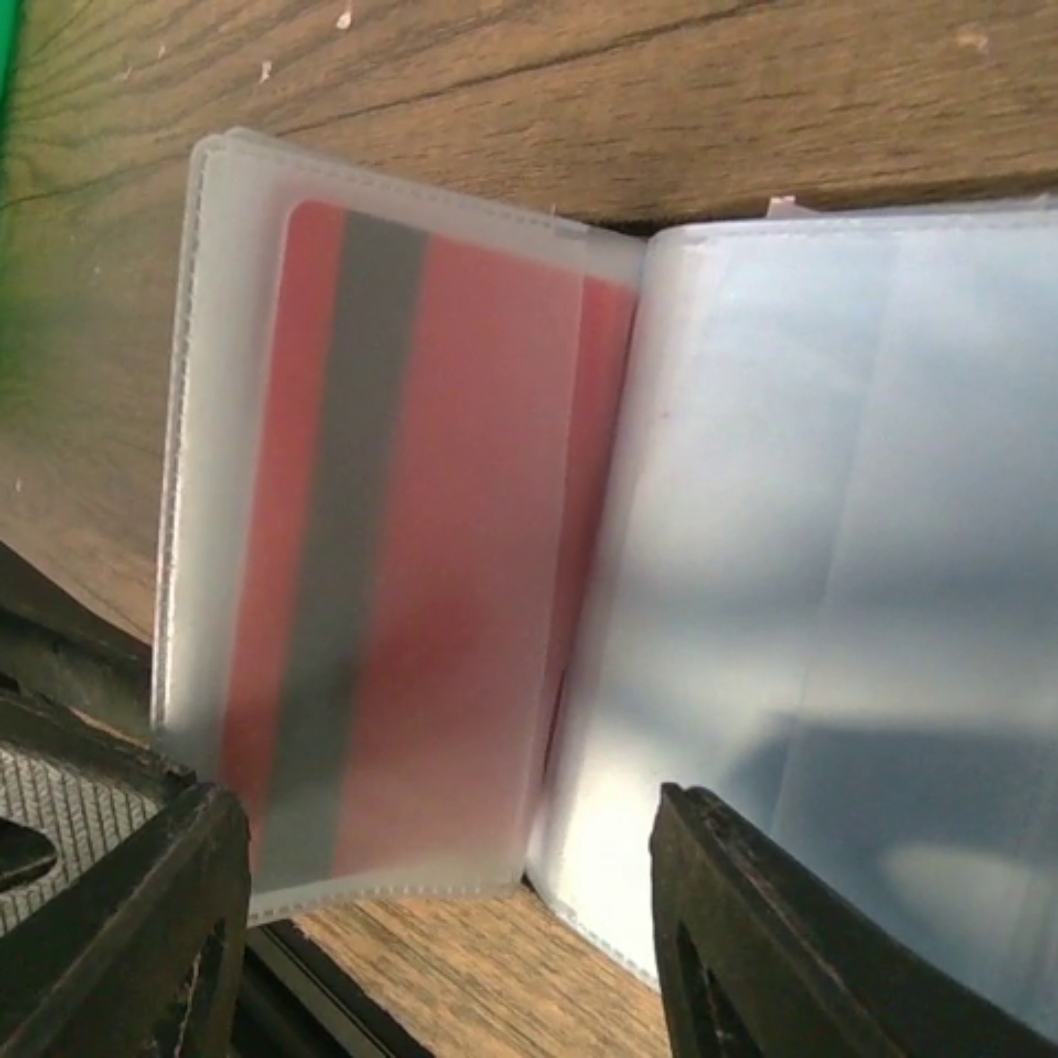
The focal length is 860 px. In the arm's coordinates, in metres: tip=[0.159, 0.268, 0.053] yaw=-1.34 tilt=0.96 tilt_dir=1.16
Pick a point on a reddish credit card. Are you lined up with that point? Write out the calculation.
Reddish credit card: at (433, 430)
Going straight down, the gripper lands at: (618, 797)
Offset right in the image ≈ -0.004 m
Offset up in the image ≈ 0.047 m
Image right, in the arm's axes = (cos(yaw), sin(yaw)) = (cos(-1.34), sin(-1.34)) = (0.229, -0.973)
Image up, in the arm's axes = (-sin(yaw), cos(yaw)) = (0.973, 0.229)
Move = offset right × image right + offset up × image up = -0.004 × (0.229, -0.973) + 0.047 × (0.973, 0.229) = (0.045, 0.015) m
Goal = tip + move = (0.159, 0.268) + (0.045, 0.015) = (0.204, 0.283) m
Length of the move = √(0.045² + 0.015²) = 0.047 m
Lined up (within 0.02 m)? 0.047 ≥ 0.02, so no
